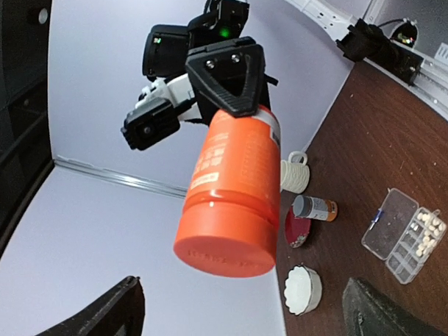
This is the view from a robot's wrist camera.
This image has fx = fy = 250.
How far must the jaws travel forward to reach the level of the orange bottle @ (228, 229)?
About 0.022m.

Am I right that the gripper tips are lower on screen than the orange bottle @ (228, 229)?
Yes.

